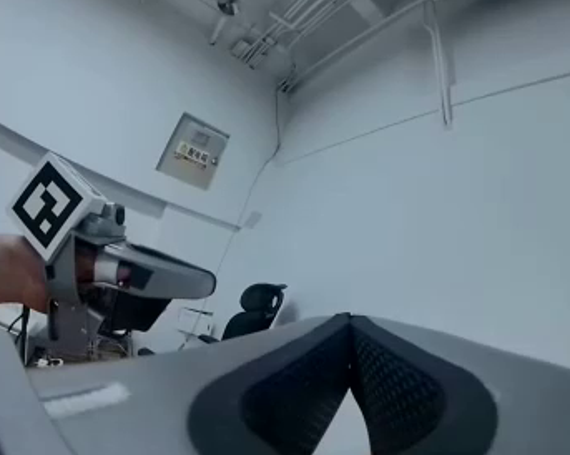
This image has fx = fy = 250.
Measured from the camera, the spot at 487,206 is 2.2 feet away.
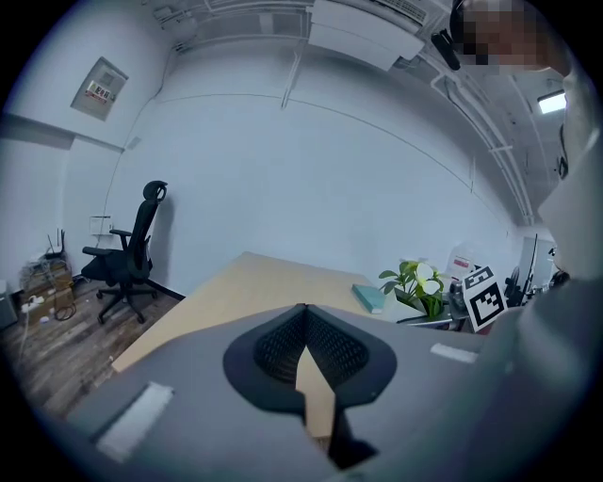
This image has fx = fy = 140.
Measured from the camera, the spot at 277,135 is 3.2 feet away.
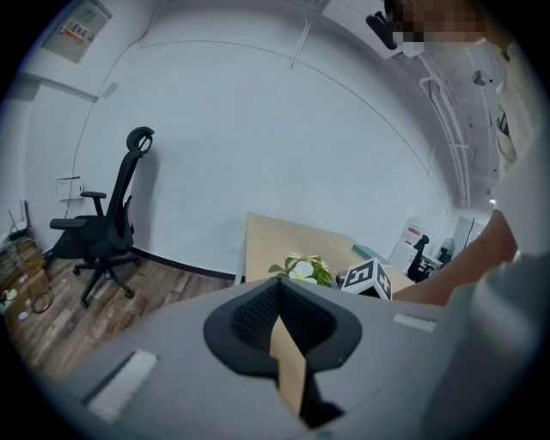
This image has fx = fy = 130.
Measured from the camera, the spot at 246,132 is 2.7 feet away.
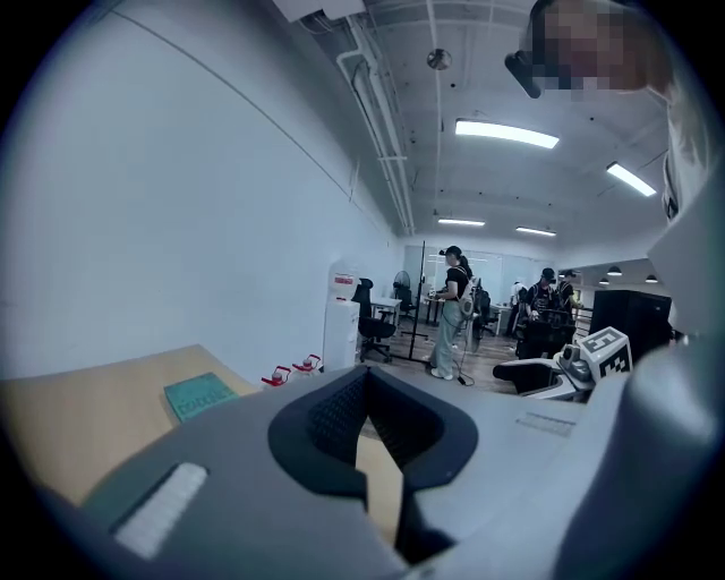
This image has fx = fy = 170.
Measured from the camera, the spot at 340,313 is 5.7 feet away.
